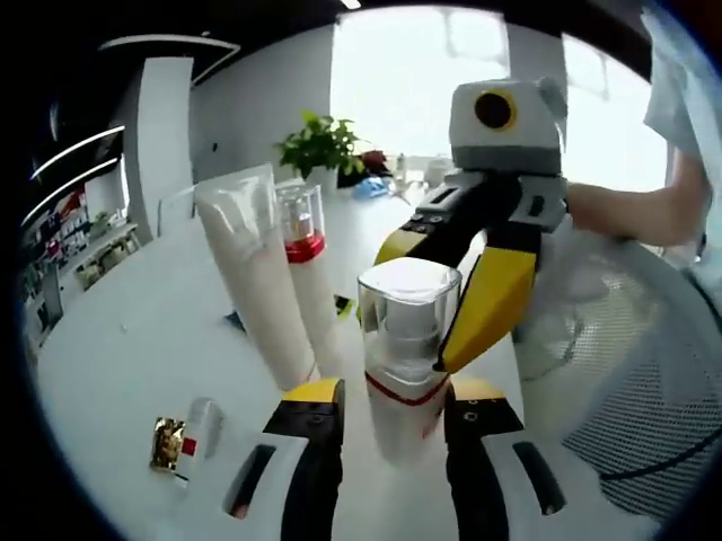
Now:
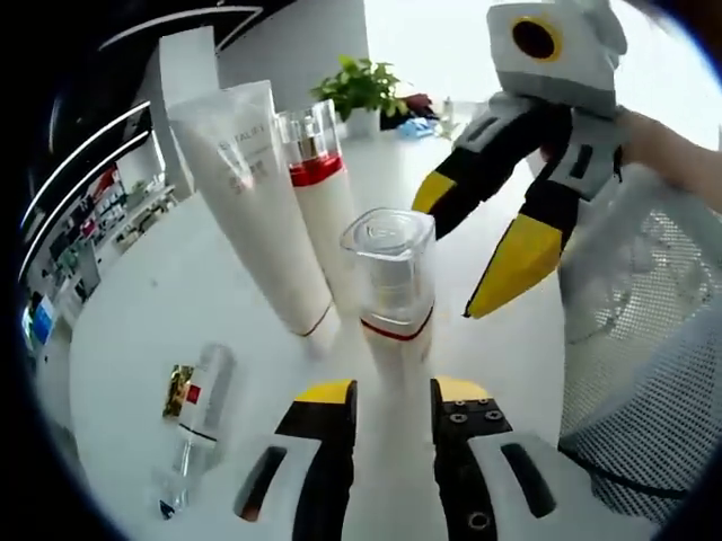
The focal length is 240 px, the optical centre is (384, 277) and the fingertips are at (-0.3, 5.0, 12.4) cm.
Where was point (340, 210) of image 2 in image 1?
[322, 284]
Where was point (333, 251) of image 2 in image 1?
[316, 319]
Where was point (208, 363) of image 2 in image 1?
[199, 417]
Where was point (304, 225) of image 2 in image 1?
[295, 296]
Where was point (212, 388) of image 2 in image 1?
[207, 441]
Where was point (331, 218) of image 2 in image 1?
[315, 291]
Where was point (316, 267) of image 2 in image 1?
[303, 333]
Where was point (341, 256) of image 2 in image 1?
[322, 323]
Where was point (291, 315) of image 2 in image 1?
[284, 375]
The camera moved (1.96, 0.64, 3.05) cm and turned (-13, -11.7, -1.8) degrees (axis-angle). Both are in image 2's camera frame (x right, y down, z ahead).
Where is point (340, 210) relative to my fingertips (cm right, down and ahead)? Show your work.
Same point in image 1: (322, 284)
Lens distortion: small
With the camera's turn undone = (322, 284) rotated by (13, 11.7, 1.8) degrees = (372, 228)
Parallax in x = 372 - 340 = 32 px
Pixels from centre = 372 - 384 = -12 px
Depth = (focal length * move right - pixels from centre * move ahead) / parallax = (240 * 1.96 - (-12) * 3.05) / 32 = (470.4 - (-36.6)) / 32 = 507 / 32 = 15.8 cm
Right of the camera ≈ -3.0 cm
Down from the camera ≈ -4.6 cm
Offset = (right, down, depth) - fingertips = (-3.0, -4.6, 15.8) - (-0.3, 5.0, 12.4) = (-2.7, -9.6, 3.4) cm
Would the fingertips close on that exact spot? no
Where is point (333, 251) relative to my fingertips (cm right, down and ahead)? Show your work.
Same point in image 1: (316, 319)
Lens distortion: small
With the camera's turn undone = (316, 319) rotated by (13, 11.7, 1.8) degrees = (367, 262)
Parallax in x = 367 - 333 = 34 px
Pixels from centre = 367 - 384 = -17 px
Depth = (focal length * move right - pixels from centre * move ahead) / parallax = (240 * 1.96 - (-17) * 3.05) / 34 = (470.4 - (-51.85)) / 34 = 522.25 / 34 = 15.4 cm
Right of the camera = (x - centre x) * depth / focal length = (333 - 384) * 15.4 / 240 = -3.3 cm
Down from the camera = (y - centre y) * depth / focal length = (251 - 277) * 15.4 / 240 = -1.7 cm
Offset = (right, down, depth) - fingertips = (-3.3, -1.7, 15.4) - (-0.3, 5.0, 12.4) = (-3.0, -6.7, 3.0) cm
Would the fingertips close on that exact spot? no
